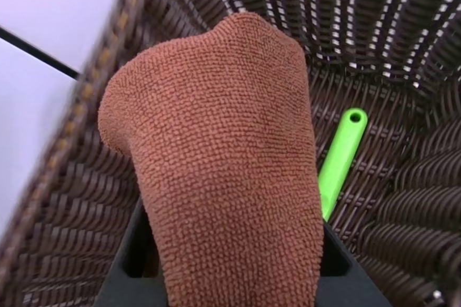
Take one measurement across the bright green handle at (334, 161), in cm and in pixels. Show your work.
Real size ≈ 1.5 cm
Endpoints: (325, 158), (350, 167)
Size in pixels = √((350 − 325)² + (167 − 158)²) = 27 px
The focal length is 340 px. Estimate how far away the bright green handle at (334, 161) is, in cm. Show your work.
Distance from the camera = focal length × real size / size in pixels = 340 × 1.5 / 27 = 18.9 cm
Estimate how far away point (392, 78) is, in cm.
20.1
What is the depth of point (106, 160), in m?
0.20
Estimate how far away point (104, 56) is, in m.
0.17
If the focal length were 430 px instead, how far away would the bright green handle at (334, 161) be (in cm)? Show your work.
Distance from the camera = focal length × real size / size in pixels = 430 × 1.5 / 27 = 23.9 cm
